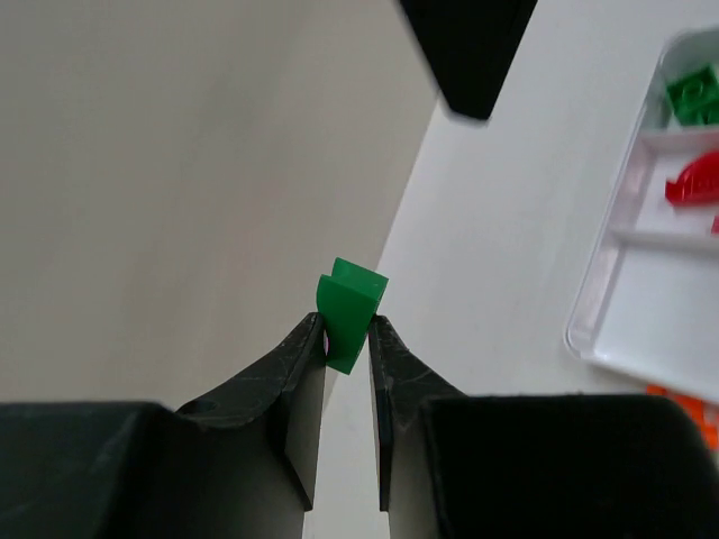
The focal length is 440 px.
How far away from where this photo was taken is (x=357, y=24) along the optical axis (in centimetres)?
53.7

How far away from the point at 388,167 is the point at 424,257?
0.140 metres

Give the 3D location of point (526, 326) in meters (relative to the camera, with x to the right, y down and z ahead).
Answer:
(0.156, 0.048, 0.417)

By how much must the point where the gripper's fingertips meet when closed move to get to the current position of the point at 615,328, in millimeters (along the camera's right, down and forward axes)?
(208, 26, 201)

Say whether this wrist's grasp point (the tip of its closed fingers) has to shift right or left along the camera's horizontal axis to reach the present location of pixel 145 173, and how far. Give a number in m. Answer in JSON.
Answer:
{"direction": "left", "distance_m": 0.206}

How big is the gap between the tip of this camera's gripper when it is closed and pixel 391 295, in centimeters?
43.1

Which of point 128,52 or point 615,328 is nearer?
point 615,328

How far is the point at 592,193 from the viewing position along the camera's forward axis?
0.409 meters

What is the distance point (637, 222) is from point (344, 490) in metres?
0.415

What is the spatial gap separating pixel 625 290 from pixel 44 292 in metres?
0.501

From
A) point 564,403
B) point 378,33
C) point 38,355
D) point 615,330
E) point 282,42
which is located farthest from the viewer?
point 378,33

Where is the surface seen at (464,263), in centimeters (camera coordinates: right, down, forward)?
(11.6, -1.4, 50.1)

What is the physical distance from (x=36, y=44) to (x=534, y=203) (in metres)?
0.473

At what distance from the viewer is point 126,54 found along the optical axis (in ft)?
1.313

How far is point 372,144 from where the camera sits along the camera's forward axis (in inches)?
22.82

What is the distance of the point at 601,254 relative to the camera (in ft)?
1.146

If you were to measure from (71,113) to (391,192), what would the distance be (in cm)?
37.5

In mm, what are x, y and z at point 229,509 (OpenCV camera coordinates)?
(-13, 23, 43)

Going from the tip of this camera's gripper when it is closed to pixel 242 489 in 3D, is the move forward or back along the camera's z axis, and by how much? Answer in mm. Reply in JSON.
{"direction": "back", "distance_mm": 103}

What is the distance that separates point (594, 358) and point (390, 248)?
1.057 feet

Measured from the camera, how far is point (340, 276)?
0.137m

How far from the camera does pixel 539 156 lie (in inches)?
18.39

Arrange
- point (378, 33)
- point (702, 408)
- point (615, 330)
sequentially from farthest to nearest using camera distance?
point (378, 33)
point (615, 330)
point (702, 408)

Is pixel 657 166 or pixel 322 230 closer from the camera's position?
pixel 657 166

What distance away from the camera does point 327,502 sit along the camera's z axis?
1.774 ft

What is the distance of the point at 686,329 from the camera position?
1.026 ft

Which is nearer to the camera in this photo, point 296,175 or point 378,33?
point 296,175
